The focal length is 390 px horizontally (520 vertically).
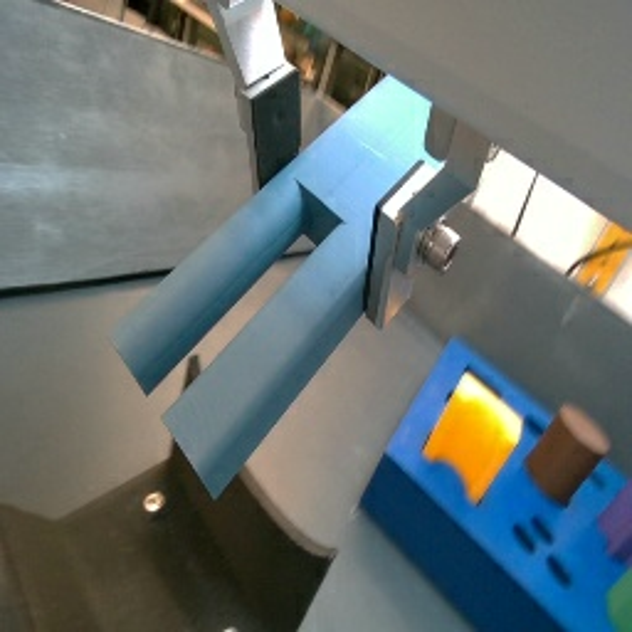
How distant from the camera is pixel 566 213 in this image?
53.9cm

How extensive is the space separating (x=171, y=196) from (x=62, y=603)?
1.066 ft

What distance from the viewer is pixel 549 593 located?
0.846 feet

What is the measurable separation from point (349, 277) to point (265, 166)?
0.051m

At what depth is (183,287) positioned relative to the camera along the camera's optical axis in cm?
12.0

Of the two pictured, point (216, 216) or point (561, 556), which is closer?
point (561, 556)

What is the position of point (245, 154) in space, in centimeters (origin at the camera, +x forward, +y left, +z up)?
(52.3, 8.6, 16.5)

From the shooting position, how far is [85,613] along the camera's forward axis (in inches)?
7.37

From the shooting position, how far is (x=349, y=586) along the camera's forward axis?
0.865ft

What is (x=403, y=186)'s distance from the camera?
0.103 m

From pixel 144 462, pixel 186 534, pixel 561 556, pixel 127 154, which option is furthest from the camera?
pixel 127 154

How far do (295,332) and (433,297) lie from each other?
19.78 inches

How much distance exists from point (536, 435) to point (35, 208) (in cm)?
50.7

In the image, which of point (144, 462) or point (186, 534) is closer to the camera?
point (186, 534)

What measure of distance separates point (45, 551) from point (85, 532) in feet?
0.091

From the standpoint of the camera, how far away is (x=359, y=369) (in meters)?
0.447

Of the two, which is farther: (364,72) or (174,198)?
(364,72)

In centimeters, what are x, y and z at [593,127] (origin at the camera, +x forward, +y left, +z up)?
(5.5, -4.1, 2.1)

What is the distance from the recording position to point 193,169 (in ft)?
1.500

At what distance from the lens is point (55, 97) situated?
35.5cm

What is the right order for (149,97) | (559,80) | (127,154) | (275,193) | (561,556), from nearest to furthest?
1. (559,80)
2. (275,193)
3. (561,556)
4. (127,154)
5. (149,97)

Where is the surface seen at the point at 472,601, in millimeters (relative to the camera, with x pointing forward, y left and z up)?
(276, -118, -155)

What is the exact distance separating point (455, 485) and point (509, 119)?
27.4cm
